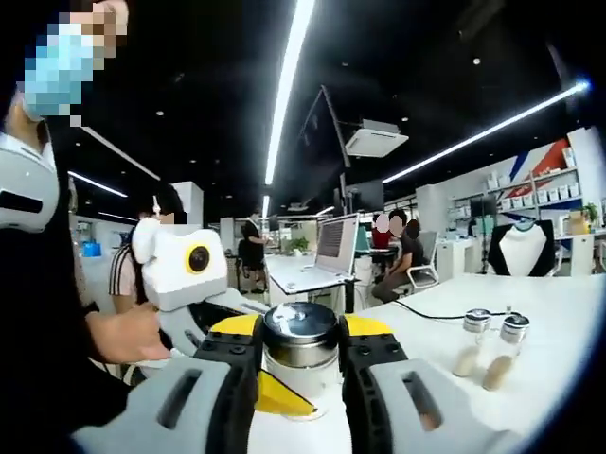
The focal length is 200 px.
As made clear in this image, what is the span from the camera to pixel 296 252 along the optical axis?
3.234 m

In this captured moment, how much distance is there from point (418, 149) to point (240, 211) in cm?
514.8

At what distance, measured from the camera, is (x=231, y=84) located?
1.972m

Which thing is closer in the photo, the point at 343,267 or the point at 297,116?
the point at 343,267

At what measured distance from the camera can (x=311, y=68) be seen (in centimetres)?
186.7

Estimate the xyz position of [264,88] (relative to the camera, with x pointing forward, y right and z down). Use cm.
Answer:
(213.6, -46.7, -181.3)

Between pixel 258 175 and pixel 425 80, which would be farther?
pixel 258 175

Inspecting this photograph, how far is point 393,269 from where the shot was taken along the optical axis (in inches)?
79.54

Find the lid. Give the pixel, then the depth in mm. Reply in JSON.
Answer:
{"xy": [300, 326], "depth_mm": 103}

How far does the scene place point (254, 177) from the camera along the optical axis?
5.122 meters

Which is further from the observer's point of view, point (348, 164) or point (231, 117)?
point (231, 117)

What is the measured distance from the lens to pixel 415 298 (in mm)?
685

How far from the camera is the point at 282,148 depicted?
388.2 cm

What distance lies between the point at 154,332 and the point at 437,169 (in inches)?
254.25

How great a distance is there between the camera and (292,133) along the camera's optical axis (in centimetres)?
336.3

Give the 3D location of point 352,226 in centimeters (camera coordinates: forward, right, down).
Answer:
(76.1, 20.4, 0.1)

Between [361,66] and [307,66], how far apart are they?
0.664 meters

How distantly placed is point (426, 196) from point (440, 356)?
646.8cm
